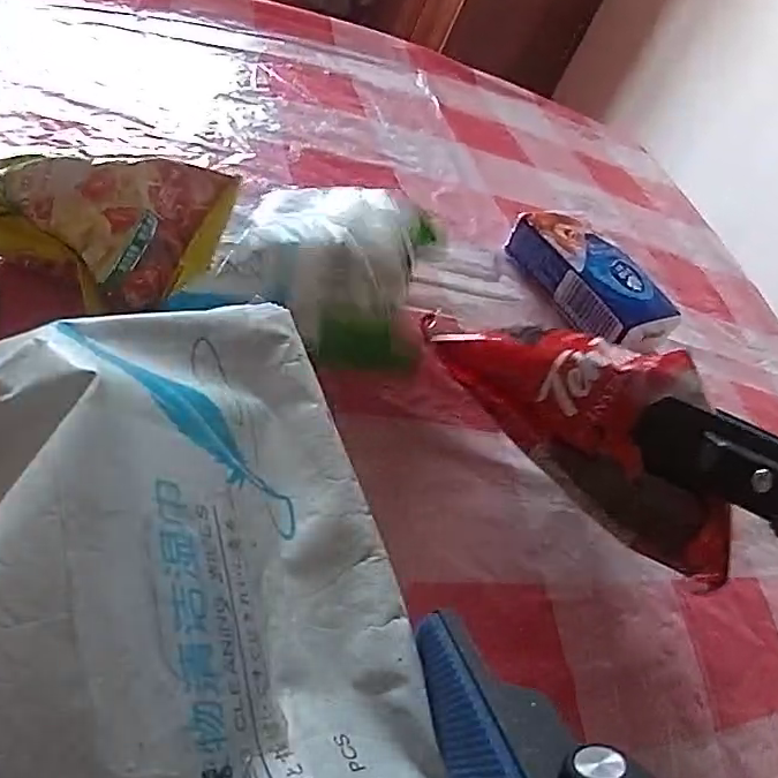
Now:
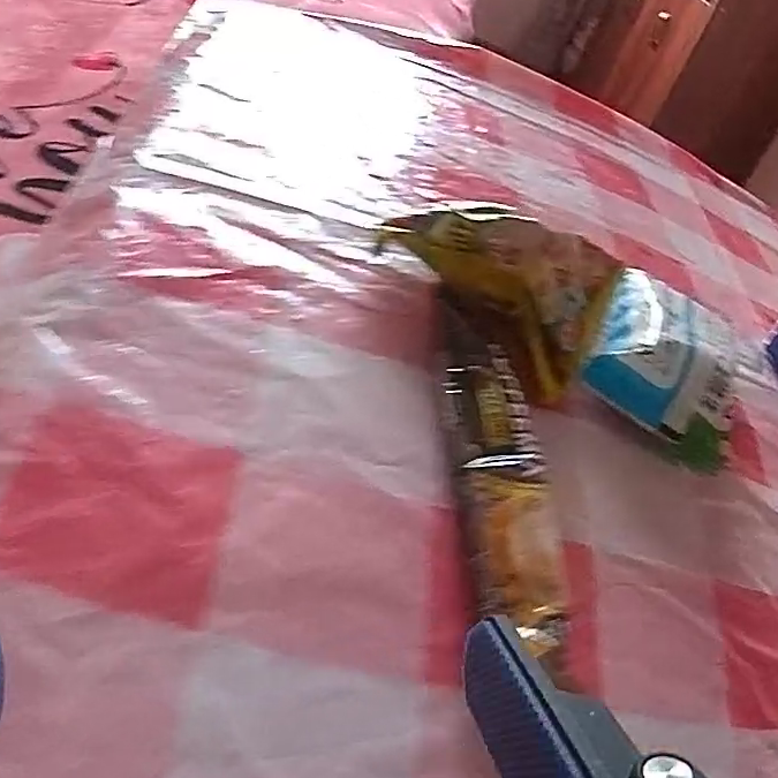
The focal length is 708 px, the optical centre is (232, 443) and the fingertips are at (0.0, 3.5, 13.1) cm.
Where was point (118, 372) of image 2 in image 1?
out of view
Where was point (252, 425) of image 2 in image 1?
out of view
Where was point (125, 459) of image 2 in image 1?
out of view
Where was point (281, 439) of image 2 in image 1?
out of view
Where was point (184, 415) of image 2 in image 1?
out of view
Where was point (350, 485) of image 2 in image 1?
out of view
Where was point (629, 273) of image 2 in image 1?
[265, 192]
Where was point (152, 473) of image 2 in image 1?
out of view
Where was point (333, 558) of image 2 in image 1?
out of view
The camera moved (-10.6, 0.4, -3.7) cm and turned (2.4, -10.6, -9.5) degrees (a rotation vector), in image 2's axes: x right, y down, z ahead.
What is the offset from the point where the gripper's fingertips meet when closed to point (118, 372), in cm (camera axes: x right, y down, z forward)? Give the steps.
Same point in image 1: out of view, so can't triangulate
Depth ≈ 20.5 cm
Right of the camera = (x - centre x) · depth / focal length = (118 - 232) · 20.5 / 708 = -3.3 cm
Down from the camera = (y - centre y) · depth / focal length = (372 - 443) · 20.5 / 708 = -2.1 cm
From the fingertips = (right, down, depth) - fingertips = (-3.3, -2.1, 20.5) - (0.0, 3.5, 13.1) = (-3.3, -5.6, 7.4) cm
Between the fingers? no
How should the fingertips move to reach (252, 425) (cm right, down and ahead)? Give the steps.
Same point in image 1: out of view, so can't triangulate
Depth ≈ 20.3 cm
Right of the camera = (x - centre x) · depth / focal length = (252 - 232) · 20.3 / 708 = 0.6 cm
Down from the camera = (y - centre y) · depth / focal length = (425 - 443) · 20.3 / 708 = -0.5 cm
From the fingertips = (right, down, depth) - fingertips = (0.6, -0.5, 20.3) - (0.0, 3.5, 13.1) = (0.6, -4.0, 7.2) cm
Between the fingers? no
